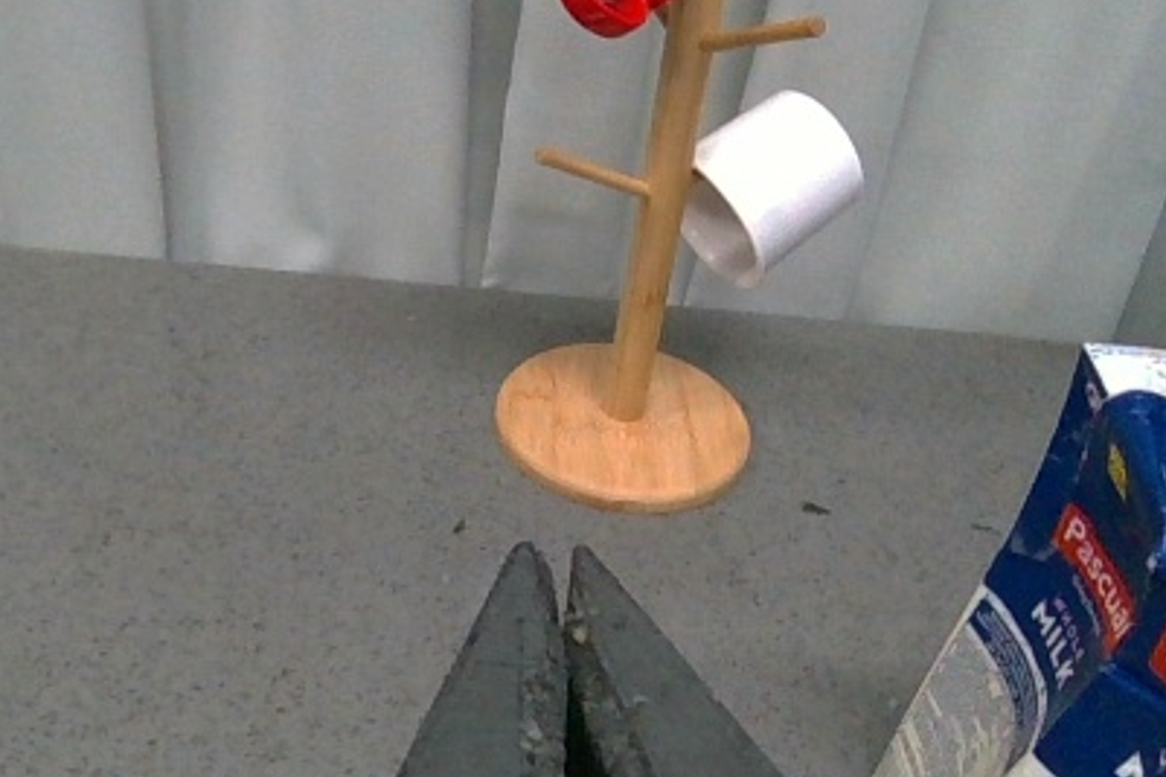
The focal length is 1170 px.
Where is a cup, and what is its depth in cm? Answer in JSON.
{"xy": [774, 173], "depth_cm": 51.3}
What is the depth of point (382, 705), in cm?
44.8
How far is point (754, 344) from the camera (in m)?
0.69
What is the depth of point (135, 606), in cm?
48.3
